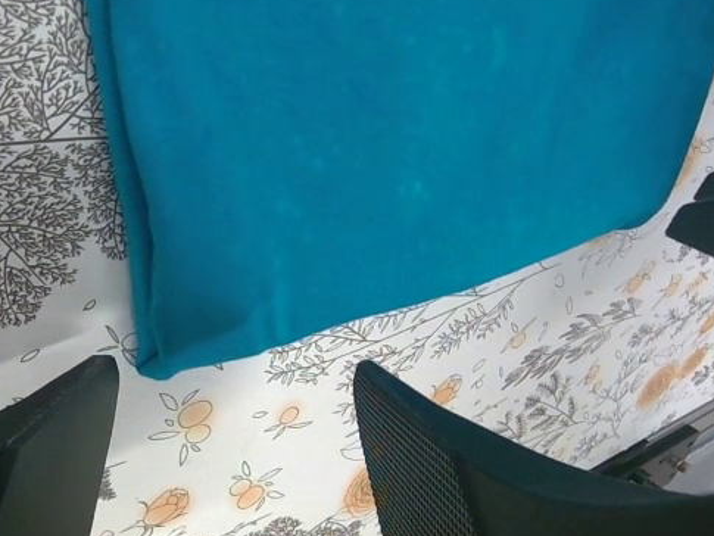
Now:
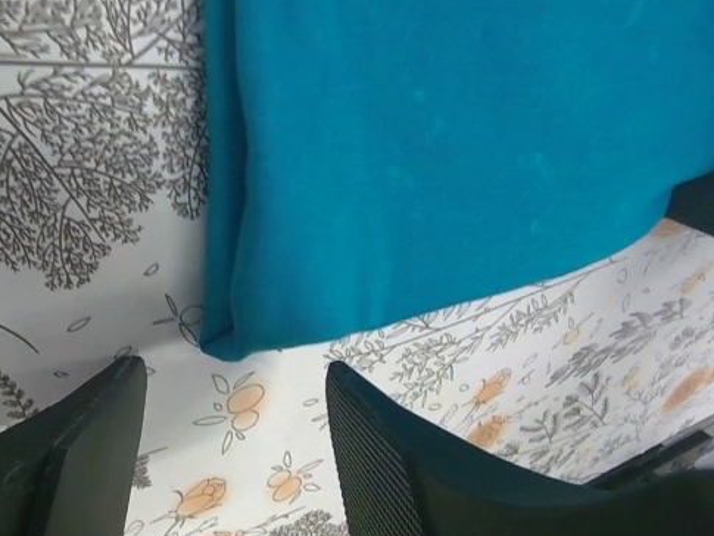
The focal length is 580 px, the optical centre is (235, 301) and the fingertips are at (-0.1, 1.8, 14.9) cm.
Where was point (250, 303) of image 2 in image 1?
[168, 327]
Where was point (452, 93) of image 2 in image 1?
[332, 137]
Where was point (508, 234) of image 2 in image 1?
[399, 253]
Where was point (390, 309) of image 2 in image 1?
[295, 324]
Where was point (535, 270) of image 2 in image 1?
[431, 284]
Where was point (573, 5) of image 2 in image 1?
[433, 53]
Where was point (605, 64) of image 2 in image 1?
[477, 98]
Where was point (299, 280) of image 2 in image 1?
[213, 306]
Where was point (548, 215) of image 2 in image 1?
[437, 235]
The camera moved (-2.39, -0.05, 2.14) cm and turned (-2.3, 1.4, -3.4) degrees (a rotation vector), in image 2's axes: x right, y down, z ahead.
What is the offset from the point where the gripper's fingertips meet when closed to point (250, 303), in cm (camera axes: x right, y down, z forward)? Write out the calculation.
Match in image 1: (168, 327)
Lens distortion: small
With the camera's turn undone = (168, 327) rotated by (2.3, -1.4, 3.4) degrees = (153, 299)
Shift in x = 153 - 250 = -97 px
Pixels from centre = 153 - 235 = -82 px
Depth = (focal length * move right - pixels from centre * move ahead) / shift = (580 * (-2.39) - (-82) * 2.14) / (-97) = (-1386.2 - (-175.48)) / (-97) = -1210.72 / (-97) = 12.5 cm
Right of the camera = (x - centre x) * depth / focal length = (250 - 235) * 12.5 / 580 = 0.3 cm
Down from the camera = (y - centre y) * depth / focal length = (303 - 301) * 12.5 / 580 = 0.0 cm
From the fingertips = (right, down, depth) - fingertips = (0.3, 0.0, 12.5) - (-0.1, 1.8, 14.9) = (0.4, -1.8, -2.4) cm
Between the fingers? no
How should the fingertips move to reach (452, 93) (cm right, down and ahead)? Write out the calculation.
Match in image 1: (332, 137)
Lens distortion: small
With the camera's turn undone = (332, 137) rotated by (2.3, -1.4, 3.4) degrees = (329, 118)
Shift in x = 329 - 452 = -123 px
Pixels from centre = 329 - 235 = 94 px
Depth = (focal length * move right - pixels from centre * move ahead) / shift = (580 * (-2.39) - 94 * 2.14) / (-123) = (-1386.2 - 201.16) / (-123) = -1587.36 / (-123) = 12.9 cm
Right of the camera = (x - centre x) * depth / focal length = (452 - 235) * 12.9 / 580 = 4.8 cm
Down from the camera = (y - centre y) * depth / focal length = (93 - 301) * 12.9 / 580 = -4.6 cm
From the fingertips = (right, down, depth) - fingertips = (4.8, -4.6, 12.9) - (-0.1, 1.8, 14.9) = (4.9, -6.4, -2.0) cm
Between the fingers? no
